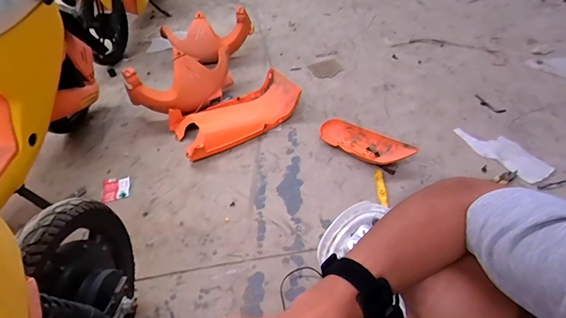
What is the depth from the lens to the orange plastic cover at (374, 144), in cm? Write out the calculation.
Edges: (321, 125), (407, 157)
Physical span across the view ~ 30.1 cm
Apparent span = sqrt((407 - 321)**2 + (157 - 125)**2) = 92 px
Focal length ~ 360 px
Depth = focal length * physical span / apparent span = 360 * 30.1 / 92 = 117.8 cm
